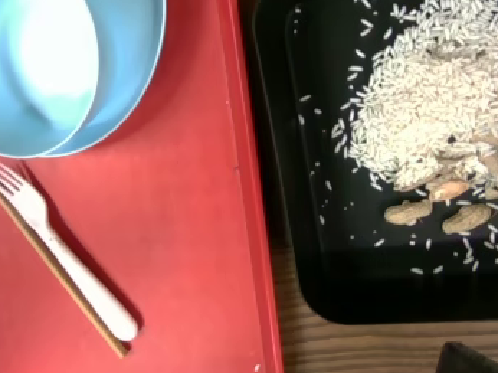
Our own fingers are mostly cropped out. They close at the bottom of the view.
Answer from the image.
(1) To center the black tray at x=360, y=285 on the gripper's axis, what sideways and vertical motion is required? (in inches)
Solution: 3.6in right; 3.9in down.
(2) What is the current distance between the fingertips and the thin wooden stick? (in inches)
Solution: 11.3in.
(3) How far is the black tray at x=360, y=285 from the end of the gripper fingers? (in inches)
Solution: 8.3in.
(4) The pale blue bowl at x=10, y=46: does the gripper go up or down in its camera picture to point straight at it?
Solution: Up.
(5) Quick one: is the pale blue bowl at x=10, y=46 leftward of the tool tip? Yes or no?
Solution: Yes.
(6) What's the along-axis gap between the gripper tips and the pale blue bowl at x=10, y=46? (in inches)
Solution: 10.1in.
